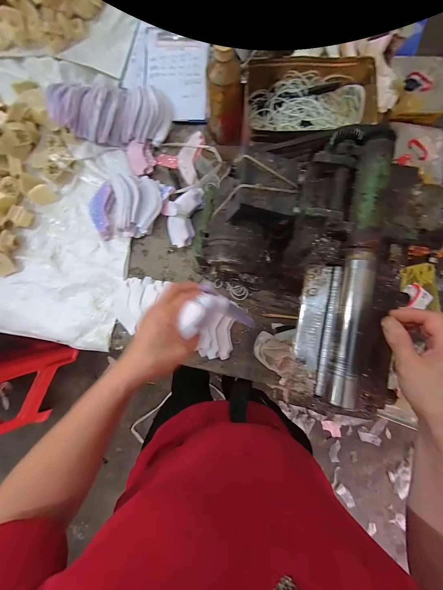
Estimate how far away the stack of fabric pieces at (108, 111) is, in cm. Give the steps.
Edges: (47, 110), (173, 119)
True size ≈ 27.5 cm
Apparent size = sqrt((173 - 47)^2 + (119 - 110)^2) = 126 px
Focal length ≈ 240 px
Distance = focal length * true size / apparent size = 240 * 27.5 / 126 = 52.4 cm
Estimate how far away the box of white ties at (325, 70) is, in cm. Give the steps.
Edges: (244, 103), (376, 91)
True size ≈ 24.9 cm
Apparent size = sqrt((376 - 244)^2 + (103 - 91)^2) = 133 px
Distance = focal length * true size / apparent size = 240 * 24.9 / 133 = 44.9 cm
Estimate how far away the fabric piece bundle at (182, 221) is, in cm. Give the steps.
Edges: (192, 187), (177, 248)
True size ≈ 13.5 cm
Apparent size = sqrt((192 - 177)^2 + (248 - 187)^2) = 63 px
Distance = focal length * true size / apparent size = 240 * 13.5 / 63 = 51.4 cm
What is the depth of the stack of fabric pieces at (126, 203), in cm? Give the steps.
Edges: (89, 207), (163, 207)
True size ≈ 15.7 cm
Apparent size = 163 - 89 = 74 px
Distance = focal length * true size / apparent size = 240 * 15.7 / 74 = 50.9 cm
